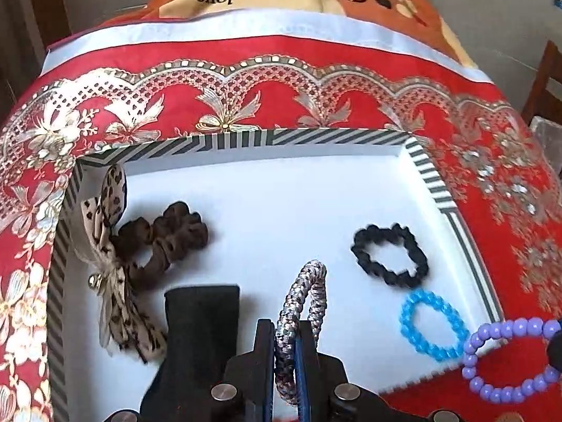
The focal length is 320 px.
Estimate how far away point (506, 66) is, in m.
0.674
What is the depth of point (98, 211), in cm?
20.9
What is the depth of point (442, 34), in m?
0.444
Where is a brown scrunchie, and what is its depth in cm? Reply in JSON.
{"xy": [179, 232], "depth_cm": 23.2}
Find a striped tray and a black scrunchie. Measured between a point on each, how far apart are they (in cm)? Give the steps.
Striped tray: pixel (281, 199), depth ≈ 27.8 cm
Black scrunchie: pixel (399, 234), depth ≈ 26.7 cm
Gap in the image plane ≈ 10.8 cm
Depth gap = 27.8 - 26.7 = 1.1 cm
Distance = sqrt(gap in the image plane^2 + depth gap^2) = sqrt(10.8^2 + 1.1^2) = 10.9 cm
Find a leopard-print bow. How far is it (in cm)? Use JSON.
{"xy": [124, 324], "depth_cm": 19.6}
